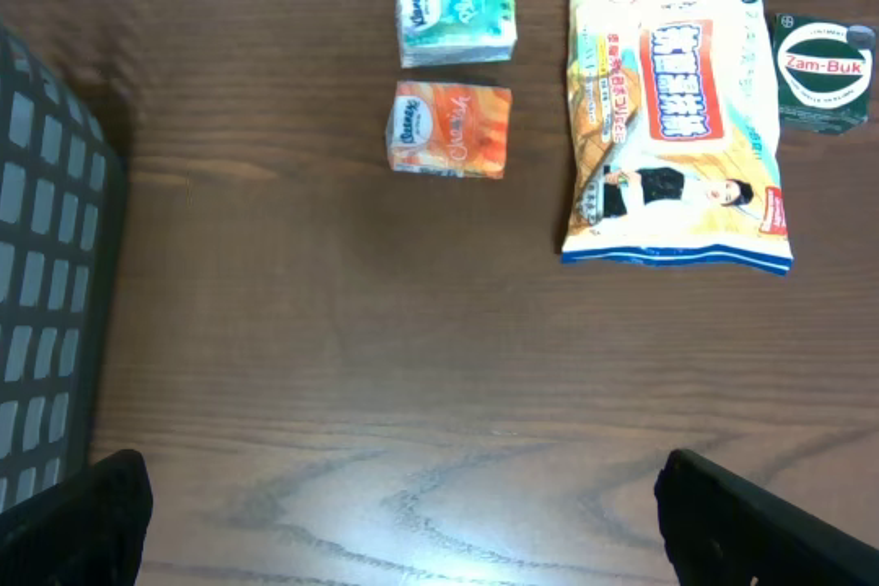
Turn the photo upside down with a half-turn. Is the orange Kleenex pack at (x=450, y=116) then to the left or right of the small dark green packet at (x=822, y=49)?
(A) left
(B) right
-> B
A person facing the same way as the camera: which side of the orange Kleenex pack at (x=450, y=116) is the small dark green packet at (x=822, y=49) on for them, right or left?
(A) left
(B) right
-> B
